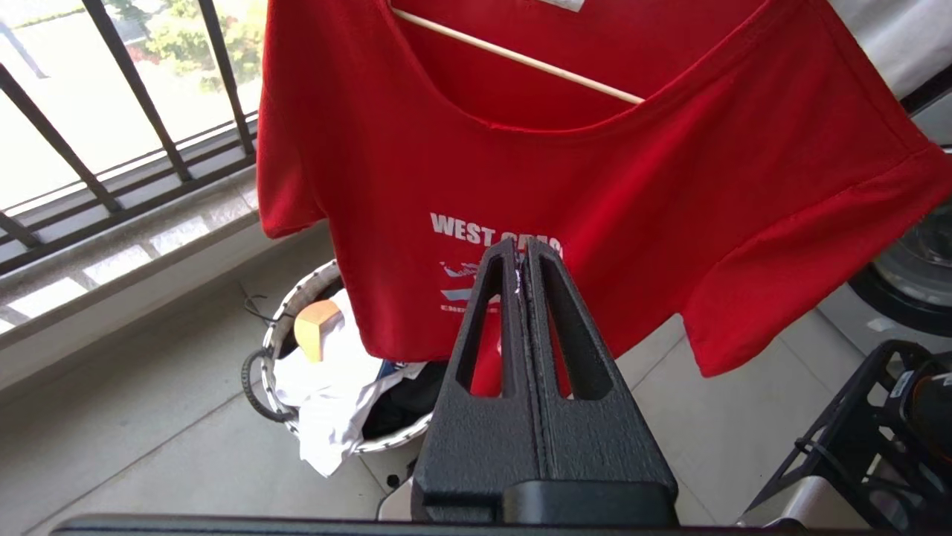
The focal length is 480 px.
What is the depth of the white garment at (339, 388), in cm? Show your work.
Physical size ≈ 18.4 cm
Endpoints: (295, 349), (368, 413)
Size in the image = √((368 − 295)² + (413 − 349)²) = 97 px
Distance = focal length × physical size ÷ size in the image = 480 × 18.4 ÷ 97 = 91.1 cm
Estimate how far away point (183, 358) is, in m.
1.137
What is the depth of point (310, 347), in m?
0.888
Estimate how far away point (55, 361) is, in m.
1.002
